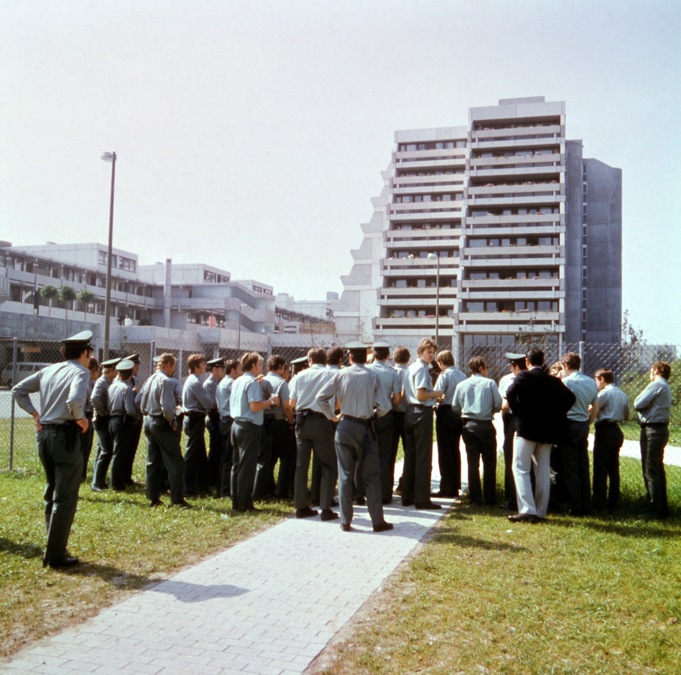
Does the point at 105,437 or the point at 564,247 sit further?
the point at 564,247

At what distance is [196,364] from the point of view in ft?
29.1

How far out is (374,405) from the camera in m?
7.45

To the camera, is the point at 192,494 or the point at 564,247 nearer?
the point at 192,494

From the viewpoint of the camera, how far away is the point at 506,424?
852cm

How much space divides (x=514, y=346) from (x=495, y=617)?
23709 millimetres

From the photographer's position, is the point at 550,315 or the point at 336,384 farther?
the point at 550,315

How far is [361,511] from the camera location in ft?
27.0

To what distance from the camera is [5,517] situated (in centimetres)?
745

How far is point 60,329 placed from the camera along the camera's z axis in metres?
45.7

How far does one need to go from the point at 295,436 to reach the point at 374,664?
16.7 ft

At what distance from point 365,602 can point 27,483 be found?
22.6 ft

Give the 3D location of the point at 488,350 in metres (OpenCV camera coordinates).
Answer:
(8.31, 0.72, 35.94)

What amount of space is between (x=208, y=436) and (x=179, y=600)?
10.4 meters

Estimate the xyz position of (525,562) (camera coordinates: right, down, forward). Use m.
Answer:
(1.69, 2.05, 5.84)

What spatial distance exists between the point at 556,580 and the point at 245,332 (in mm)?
75883

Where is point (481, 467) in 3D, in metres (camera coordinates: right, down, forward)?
(2.86, 2.63, 12.96)

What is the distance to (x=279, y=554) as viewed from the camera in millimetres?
6031

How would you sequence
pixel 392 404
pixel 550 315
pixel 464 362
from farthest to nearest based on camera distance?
pixel 550 315 > pixel 464 362 > pixel 392 404

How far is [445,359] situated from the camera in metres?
8.62

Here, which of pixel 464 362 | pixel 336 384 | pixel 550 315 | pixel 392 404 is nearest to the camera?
pixel 336 384

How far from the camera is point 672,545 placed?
21.2 ft

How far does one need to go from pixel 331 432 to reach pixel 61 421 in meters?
2.98
